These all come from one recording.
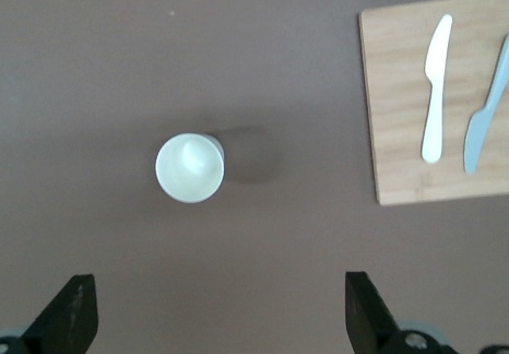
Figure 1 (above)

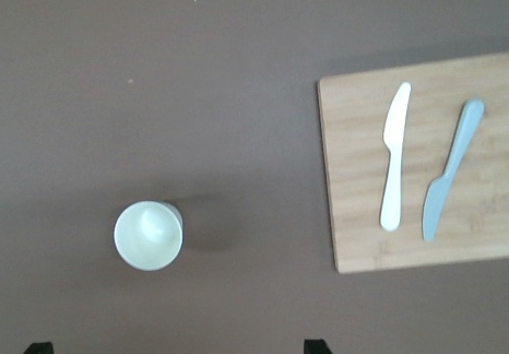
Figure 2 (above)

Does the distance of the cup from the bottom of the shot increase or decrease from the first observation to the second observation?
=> decrease
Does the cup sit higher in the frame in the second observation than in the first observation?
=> no
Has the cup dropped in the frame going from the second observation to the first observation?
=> no
